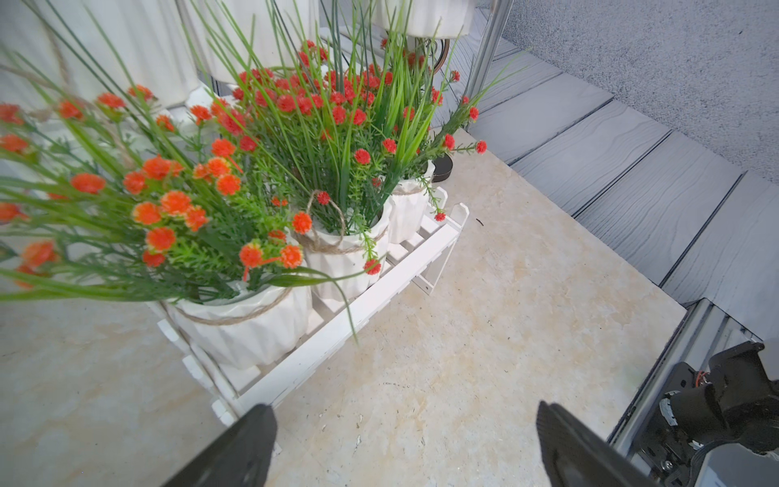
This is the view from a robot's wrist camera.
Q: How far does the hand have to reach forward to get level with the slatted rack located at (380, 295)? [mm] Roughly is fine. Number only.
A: 157
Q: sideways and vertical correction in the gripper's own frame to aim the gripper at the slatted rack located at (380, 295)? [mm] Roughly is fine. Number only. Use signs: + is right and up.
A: [-16, -64]
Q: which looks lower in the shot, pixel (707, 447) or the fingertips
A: pixel (707, 447)
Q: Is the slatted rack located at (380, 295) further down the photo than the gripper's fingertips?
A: no
